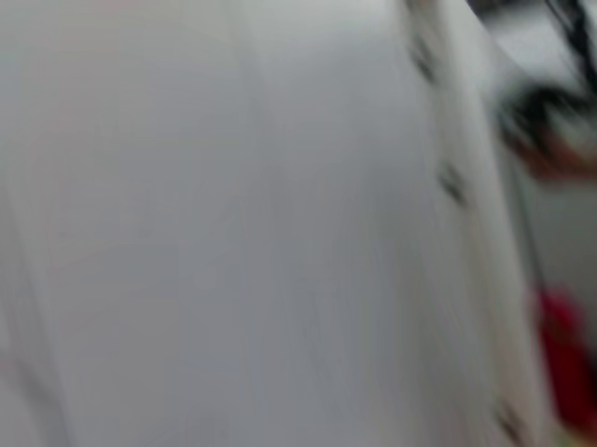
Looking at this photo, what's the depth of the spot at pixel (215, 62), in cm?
49.6

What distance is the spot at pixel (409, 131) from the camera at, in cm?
71.7

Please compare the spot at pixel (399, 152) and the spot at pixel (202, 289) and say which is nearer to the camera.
spot at pixel (202, 289)

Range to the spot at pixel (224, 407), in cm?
45.9

